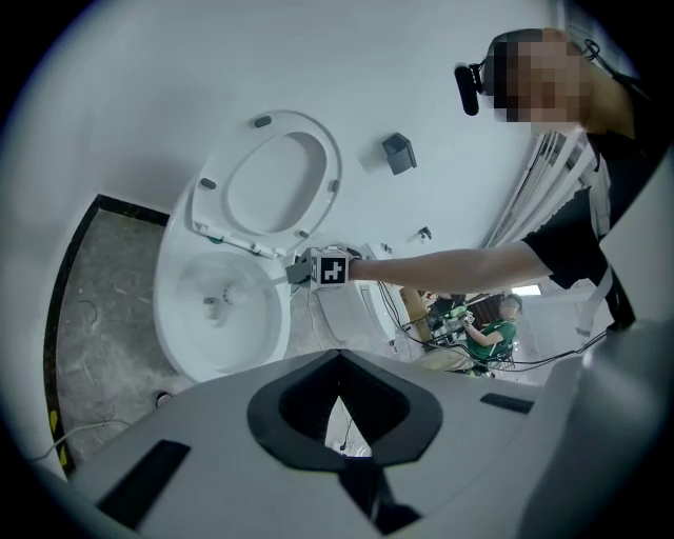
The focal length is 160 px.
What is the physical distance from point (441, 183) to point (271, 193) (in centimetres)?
124.4

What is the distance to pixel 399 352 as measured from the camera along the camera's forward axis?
7.701ft

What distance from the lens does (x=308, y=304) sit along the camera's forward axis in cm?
125.7

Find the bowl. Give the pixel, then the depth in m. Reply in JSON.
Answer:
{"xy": [200, 364], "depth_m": 0.244}

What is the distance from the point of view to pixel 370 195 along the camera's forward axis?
96.3cm

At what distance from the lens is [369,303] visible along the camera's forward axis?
1.135 meters

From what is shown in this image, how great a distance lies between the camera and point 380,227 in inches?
51.62

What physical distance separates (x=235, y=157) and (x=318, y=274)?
0.338m

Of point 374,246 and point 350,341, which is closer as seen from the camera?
point 374,246

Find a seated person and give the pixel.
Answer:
(495, 327)

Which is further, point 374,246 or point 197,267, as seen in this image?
point 374,246

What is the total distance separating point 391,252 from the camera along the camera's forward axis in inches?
52.31

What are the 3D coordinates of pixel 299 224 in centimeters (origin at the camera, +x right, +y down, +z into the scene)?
(-12.3, -14.6, 50.4)

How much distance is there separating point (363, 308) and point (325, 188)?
3.005 ft

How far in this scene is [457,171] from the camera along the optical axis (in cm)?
92.1

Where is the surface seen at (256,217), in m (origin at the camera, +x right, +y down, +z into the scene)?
(-0.246, -0.158, 0.442)

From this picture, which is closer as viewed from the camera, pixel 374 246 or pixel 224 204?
pixel 224 204

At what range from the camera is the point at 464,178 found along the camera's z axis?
100.5cm

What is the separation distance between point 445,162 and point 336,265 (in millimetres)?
1170
